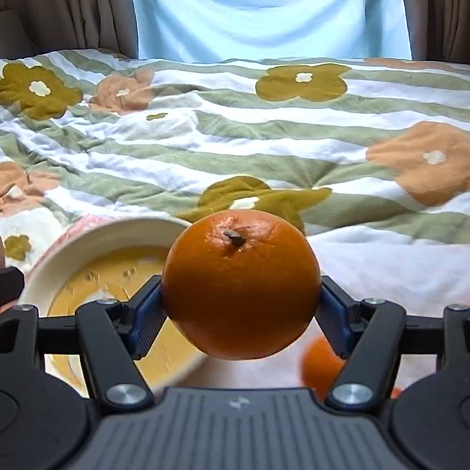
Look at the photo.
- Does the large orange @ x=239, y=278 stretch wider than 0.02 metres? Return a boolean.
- True
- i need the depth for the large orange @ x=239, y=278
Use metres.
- ~0.113 metres
